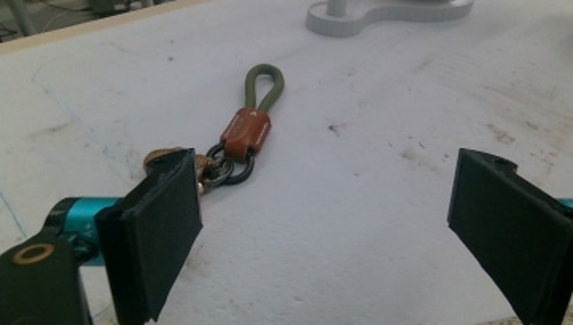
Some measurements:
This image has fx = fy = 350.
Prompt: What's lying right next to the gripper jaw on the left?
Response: A keychain

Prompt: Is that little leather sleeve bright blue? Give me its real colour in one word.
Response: Brown

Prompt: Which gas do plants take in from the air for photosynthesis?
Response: Carbon dioxide

Prompt: Estimate depth: the keychain @ column 245, row 129. Answer in m.
Response: About 0.206 m

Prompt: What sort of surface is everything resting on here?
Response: A scuffed, marked white tabletop

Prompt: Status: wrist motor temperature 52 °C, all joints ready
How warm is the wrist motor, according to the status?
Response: 52 °C

